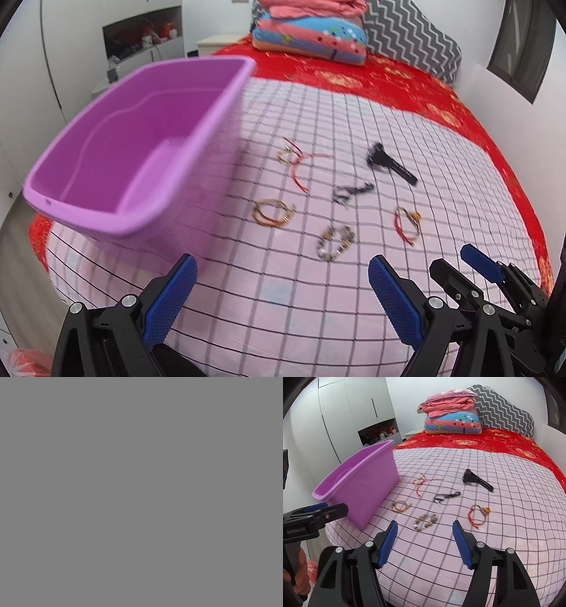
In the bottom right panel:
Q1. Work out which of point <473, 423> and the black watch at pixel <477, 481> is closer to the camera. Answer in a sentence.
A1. When point <473, 423> and the black watch at pixel <477, 481> are compared by distance to the camera, the closer is the black watch at pixel <477, 481>.

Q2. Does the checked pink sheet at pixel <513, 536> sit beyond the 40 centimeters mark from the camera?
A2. nope

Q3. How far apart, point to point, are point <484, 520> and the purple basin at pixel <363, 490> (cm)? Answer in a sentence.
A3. A string stretched from point <484, 520> to the purple basin at pixel <363, 490> would measure 37.2 centimeters.

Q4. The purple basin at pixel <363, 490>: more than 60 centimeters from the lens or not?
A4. nope

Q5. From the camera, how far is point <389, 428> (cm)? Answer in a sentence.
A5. Judging by eye, point <389, 428> is 205.8 centimeters from the camera.

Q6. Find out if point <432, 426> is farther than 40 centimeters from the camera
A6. yep

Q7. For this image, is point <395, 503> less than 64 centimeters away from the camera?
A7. yep

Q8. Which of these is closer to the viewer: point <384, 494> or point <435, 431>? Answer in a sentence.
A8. For point <384, 494> versus point <435, 431>, closer to the camera is point <384, 494>.

